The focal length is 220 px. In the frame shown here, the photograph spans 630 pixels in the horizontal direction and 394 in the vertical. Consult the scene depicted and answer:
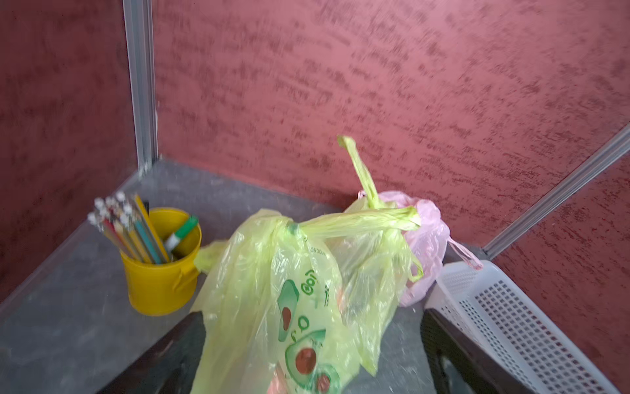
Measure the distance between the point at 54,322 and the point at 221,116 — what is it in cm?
43.1

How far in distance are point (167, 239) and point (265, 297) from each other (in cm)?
21.3

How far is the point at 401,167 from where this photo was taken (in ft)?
2.084

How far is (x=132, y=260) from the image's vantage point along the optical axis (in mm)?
256

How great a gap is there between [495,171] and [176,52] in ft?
2.892

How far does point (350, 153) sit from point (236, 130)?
341 mm

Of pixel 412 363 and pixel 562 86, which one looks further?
pixel 562 86

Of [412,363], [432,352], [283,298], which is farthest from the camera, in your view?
[412,363]

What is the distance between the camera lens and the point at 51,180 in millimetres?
336

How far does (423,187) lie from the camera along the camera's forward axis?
2.239 feet

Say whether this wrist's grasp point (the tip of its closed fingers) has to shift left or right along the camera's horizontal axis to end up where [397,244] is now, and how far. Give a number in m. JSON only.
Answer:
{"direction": "right", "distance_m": 0.144}

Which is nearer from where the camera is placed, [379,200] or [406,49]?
[379,200]

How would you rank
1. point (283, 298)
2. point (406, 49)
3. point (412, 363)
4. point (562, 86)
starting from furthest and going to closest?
point (562, 86), point (406, 49), point (412, 363), point (283, 298)

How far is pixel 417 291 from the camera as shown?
0.437m

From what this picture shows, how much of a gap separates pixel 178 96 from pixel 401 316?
68.0 cm

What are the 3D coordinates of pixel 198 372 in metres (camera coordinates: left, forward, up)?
(0.095, 0.184, -0.138)

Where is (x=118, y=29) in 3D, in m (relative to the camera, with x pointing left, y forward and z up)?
(0.342, 0.389, 0.274)

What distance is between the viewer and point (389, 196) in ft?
1.755

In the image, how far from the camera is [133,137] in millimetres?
514

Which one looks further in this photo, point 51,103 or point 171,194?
point 171,194

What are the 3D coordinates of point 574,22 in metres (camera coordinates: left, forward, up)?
(-0.534, 0.451, 0.331)

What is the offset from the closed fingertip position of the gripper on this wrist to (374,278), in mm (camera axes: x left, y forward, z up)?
(-101, 267, -77)

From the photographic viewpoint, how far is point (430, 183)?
0.676 metres

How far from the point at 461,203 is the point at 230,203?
0.720 m

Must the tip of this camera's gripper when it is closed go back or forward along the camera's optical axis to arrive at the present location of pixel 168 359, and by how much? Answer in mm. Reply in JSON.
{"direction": "back", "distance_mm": 23}

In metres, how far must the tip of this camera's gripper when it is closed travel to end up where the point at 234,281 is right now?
0.137

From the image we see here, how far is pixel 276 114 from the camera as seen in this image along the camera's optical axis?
536 mm
